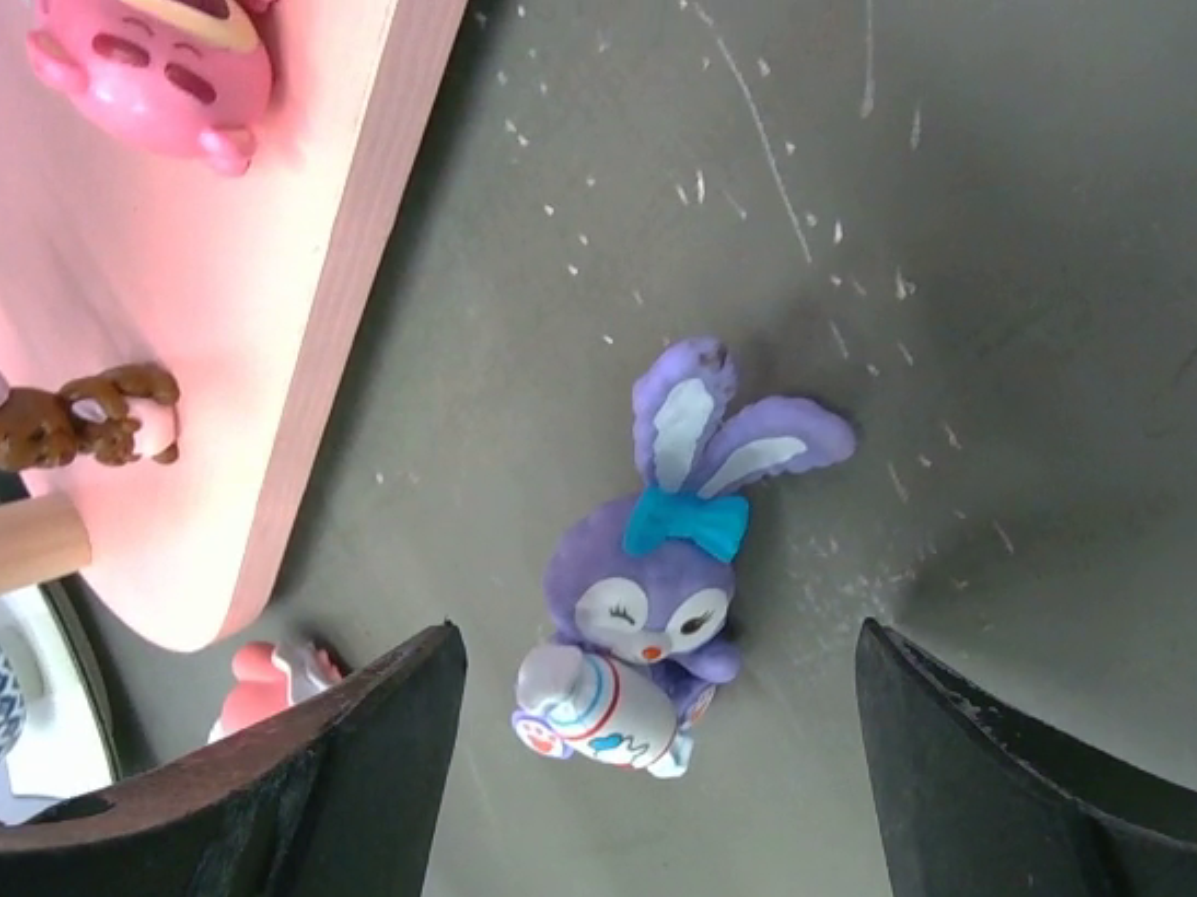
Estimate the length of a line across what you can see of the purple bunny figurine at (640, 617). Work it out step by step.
Actual size ≈ 7.0 cm
Edges: (571, 752), (751, 405)
Size in the image = √((751 − 571)² + (752 − 405)²) = 391 px
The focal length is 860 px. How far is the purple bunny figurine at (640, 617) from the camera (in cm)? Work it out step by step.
Depth = focal length × actual size ÷ size in the image = 860 × 7.0 ÷ 391 = 15.4 cm
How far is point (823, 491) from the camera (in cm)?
15.6
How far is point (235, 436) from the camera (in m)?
0.222
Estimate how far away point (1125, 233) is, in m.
0.114
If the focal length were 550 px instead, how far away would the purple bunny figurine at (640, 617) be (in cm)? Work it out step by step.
Depth = focal length × actual size ÷ size in the image = 550 × 7.0 ÷ 391 = 9.8 cm
